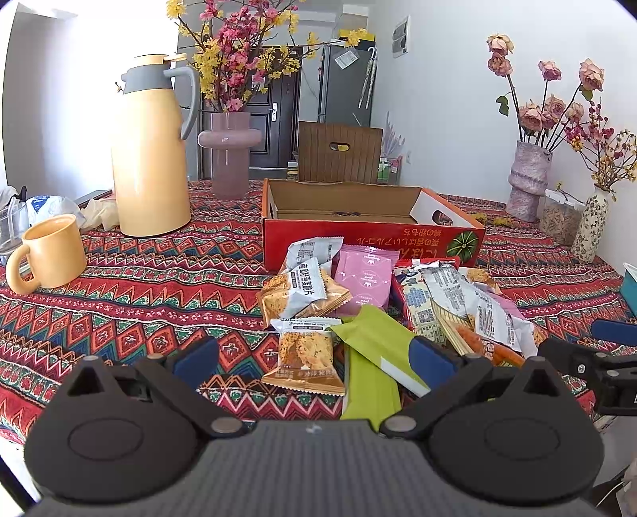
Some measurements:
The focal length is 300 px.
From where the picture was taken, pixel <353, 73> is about 267 cm away.
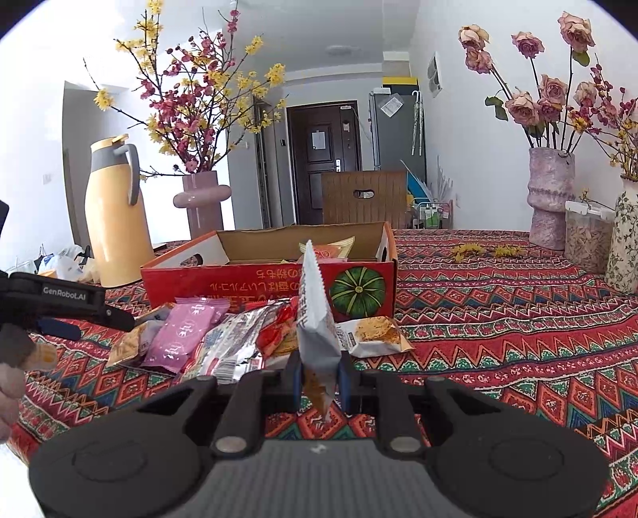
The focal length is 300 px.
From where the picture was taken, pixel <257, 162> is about 342 cm away.
